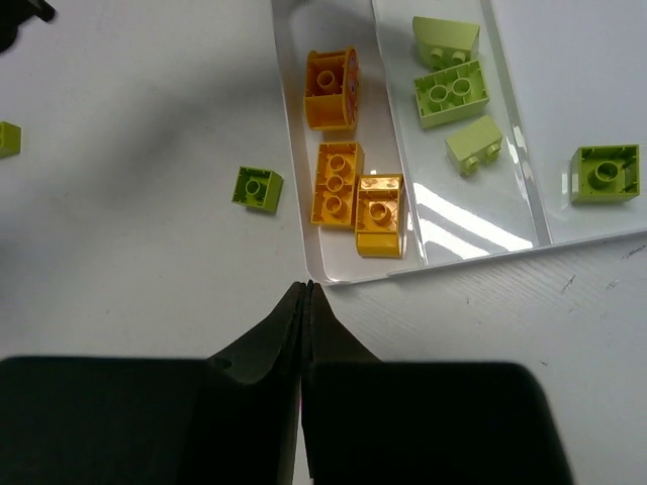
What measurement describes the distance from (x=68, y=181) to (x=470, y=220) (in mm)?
418

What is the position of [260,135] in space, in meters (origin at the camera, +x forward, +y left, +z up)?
(0.356, 0.057, 0.101)

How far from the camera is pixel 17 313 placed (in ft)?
1.428

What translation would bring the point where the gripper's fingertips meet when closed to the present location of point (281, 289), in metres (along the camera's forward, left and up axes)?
(0.182, 0.029, -0.018)

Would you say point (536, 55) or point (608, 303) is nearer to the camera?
point (608, 303)

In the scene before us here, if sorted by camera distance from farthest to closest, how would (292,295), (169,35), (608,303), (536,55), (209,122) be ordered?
1. (169,35)
2. (209,122)
3. (536,55)
4. (608,303)
5. (292,295)

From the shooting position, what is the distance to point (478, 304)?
0.279 m

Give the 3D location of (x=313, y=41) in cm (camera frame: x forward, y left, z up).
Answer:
(34.6, 0.9, 18.2)

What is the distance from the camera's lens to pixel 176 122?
390mm

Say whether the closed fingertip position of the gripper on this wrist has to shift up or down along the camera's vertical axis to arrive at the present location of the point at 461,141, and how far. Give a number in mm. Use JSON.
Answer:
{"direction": "up", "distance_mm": 88}

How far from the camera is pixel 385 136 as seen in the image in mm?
314

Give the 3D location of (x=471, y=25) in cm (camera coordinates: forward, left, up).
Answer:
(27.0, -10.2, 15.4)

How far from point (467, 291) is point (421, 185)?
0.086 m

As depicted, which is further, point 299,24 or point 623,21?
point 299,24

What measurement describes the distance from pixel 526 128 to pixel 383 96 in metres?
0.110

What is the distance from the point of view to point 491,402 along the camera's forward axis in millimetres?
31

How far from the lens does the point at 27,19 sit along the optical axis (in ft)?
0.731

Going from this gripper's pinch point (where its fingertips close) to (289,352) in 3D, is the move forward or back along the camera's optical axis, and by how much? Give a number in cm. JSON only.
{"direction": "back", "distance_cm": 6.6}

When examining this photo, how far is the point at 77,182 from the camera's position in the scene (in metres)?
0.428

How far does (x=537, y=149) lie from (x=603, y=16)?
0.100 m

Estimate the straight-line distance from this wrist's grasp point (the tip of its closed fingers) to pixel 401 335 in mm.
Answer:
166

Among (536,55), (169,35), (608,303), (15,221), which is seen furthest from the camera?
(15,221)

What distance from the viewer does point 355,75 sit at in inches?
12.21

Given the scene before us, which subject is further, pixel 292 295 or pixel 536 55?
pixel 536 55

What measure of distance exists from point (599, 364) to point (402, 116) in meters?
0.221

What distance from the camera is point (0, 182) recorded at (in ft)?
1.544

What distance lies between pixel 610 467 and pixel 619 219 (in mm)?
156
